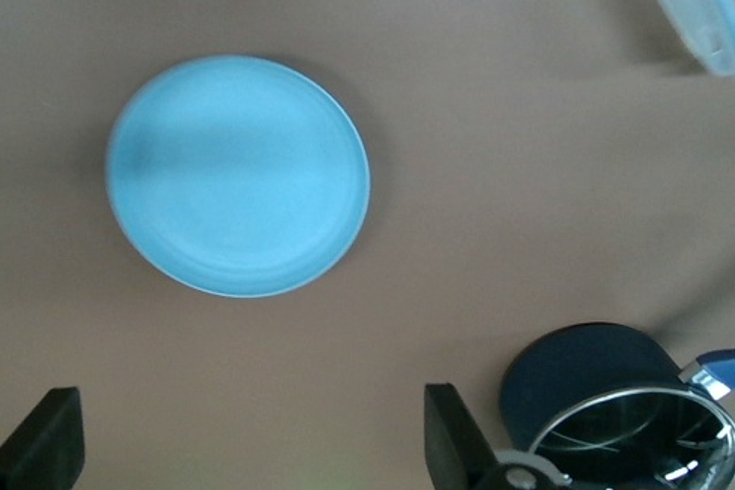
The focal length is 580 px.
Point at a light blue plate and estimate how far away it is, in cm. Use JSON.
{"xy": [238, 172], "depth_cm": 46.6}
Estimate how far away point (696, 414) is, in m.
0.475
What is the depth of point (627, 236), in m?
0.483
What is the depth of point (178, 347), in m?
0.539
